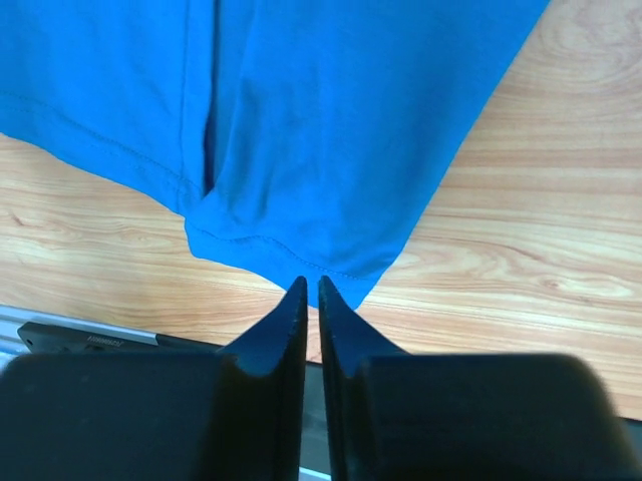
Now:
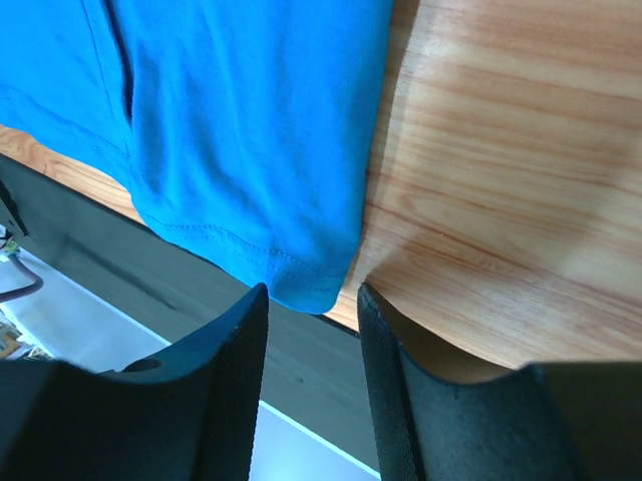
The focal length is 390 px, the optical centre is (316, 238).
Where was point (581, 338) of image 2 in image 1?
out of view
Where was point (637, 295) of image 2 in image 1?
out of view
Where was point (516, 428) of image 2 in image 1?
on the gripper
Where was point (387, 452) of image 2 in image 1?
on the gripper
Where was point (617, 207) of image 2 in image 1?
out of view
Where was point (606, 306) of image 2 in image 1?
out of view
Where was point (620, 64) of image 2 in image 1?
out of view
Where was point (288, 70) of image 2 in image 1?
out of view
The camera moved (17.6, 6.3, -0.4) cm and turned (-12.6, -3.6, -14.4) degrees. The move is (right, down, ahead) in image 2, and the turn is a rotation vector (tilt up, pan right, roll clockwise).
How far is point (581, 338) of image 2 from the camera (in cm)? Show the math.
Same point in image 1: out of view, so can't triangulate
Depth by eye ≈ 11.1 cm
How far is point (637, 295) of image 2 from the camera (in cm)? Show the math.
Same point in image 1: out of view, so can't triangulate
Depth by eye ≈ 9.5 cm
